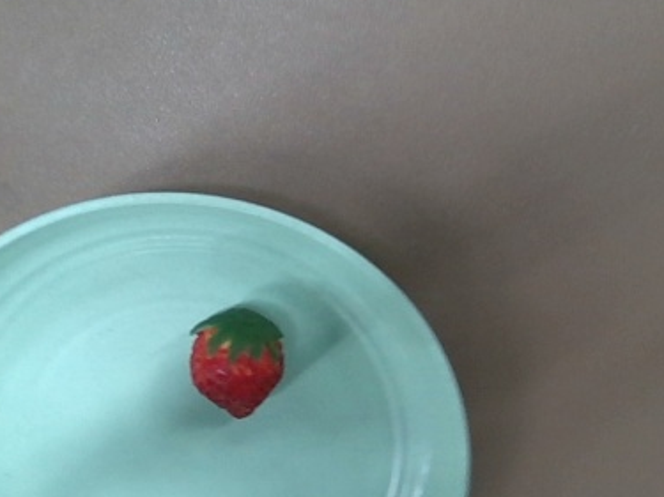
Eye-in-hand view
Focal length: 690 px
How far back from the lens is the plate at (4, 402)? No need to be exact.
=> 23 cm
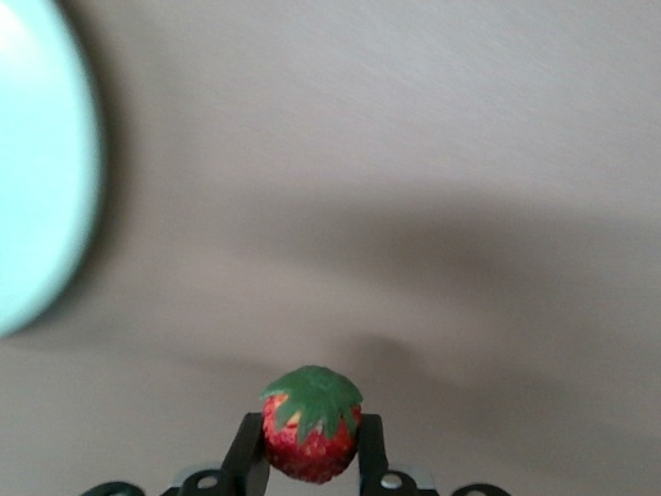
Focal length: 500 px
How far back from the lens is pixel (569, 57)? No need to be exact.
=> 17 cm
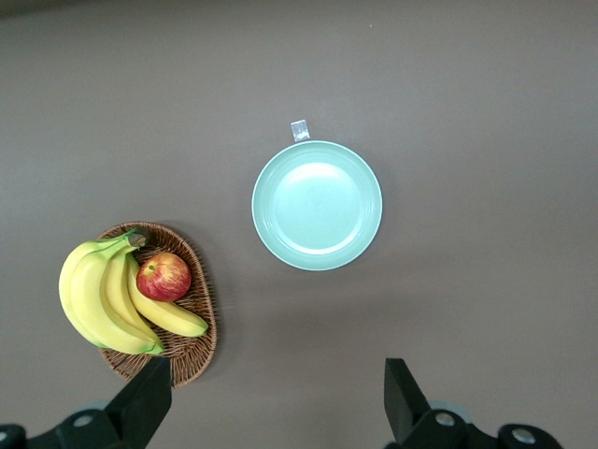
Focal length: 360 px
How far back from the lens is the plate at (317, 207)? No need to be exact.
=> 57 cm
